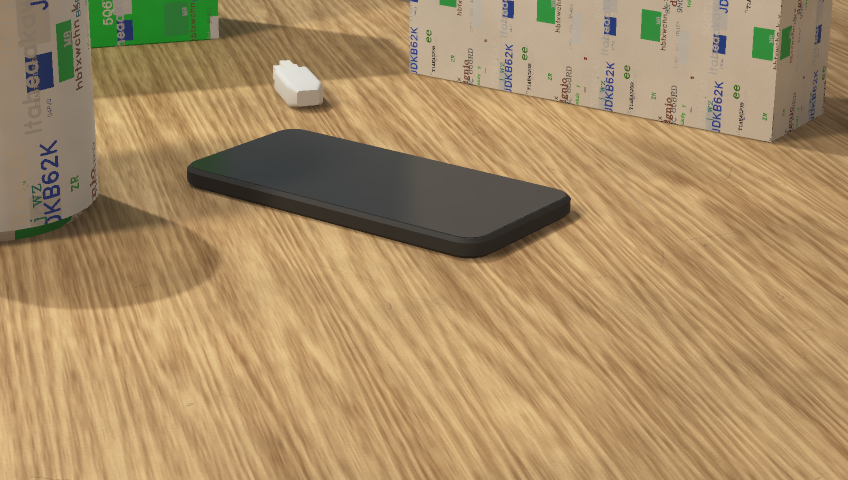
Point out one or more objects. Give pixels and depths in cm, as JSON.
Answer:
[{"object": "phone", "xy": [382, 192], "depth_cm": 75.5}]

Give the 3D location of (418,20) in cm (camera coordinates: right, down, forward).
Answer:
(-0.3, -10.8, 94.0)

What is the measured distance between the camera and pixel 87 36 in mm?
730

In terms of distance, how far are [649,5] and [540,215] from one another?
0.555ft

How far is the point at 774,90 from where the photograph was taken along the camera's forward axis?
0.838m

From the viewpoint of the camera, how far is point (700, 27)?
85.0 centimetres

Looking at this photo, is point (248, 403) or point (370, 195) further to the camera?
point (370, 195)

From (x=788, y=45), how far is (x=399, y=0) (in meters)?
0.319

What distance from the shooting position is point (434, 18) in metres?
0.934

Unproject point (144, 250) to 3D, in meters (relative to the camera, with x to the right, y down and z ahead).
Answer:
(-0.105, 0.004, 0.715)

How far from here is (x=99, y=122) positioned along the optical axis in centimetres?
87.0

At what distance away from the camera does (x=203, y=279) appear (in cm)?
68.8

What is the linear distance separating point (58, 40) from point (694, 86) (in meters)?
0.300

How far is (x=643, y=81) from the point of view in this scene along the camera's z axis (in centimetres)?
87.5

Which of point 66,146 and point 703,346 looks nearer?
point 703,346

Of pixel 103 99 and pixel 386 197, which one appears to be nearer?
pixel 386 197

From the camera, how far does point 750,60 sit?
0.840 metres

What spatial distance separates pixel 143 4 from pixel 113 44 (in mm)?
26
